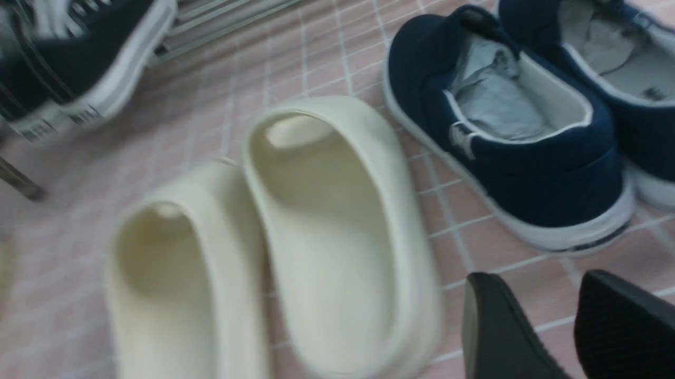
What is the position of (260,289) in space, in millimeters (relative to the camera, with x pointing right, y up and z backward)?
(-56, -69, -345)

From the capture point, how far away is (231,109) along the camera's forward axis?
21.75 inches

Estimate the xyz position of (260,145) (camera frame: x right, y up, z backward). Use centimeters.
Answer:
(-6.0, 3.8, -37.2)

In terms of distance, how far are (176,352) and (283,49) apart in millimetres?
407

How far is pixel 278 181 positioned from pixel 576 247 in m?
0.21

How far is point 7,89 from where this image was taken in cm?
46.0

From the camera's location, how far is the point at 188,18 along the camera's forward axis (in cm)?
70.0

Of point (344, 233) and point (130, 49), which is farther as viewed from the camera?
point (130, 49)

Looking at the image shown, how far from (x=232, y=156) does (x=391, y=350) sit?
29.3 cm

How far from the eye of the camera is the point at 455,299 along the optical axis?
0.28 meters

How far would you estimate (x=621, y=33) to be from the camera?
0.32 meters

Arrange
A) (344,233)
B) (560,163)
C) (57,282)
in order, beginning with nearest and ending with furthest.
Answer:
(560,163) → (344,233) → (57,282)

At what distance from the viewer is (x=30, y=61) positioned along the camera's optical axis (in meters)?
0.45

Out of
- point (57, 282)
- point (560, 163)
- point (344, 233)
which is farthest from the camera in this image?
point (57, 282)

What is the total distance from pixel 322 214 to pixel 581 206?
0.17 meters

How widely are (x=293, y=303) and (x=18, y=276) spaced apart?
1.368 feet

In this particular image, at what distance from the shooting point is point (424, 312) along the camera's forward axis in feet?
0.85

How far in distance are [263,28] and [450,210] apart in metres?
0.48

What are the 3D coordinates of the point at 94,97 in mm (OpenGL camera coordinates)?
(-243, 97, -481)

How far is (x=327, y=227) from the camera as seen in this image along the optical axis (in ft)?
1.14

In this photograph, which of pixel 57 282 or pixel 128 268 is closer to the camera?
pixel 128 268

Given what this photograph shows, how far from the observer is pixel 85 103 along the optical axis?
0.48 m

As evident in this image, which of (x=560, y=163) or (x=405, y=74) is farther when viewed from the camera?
(x=405, y=74)
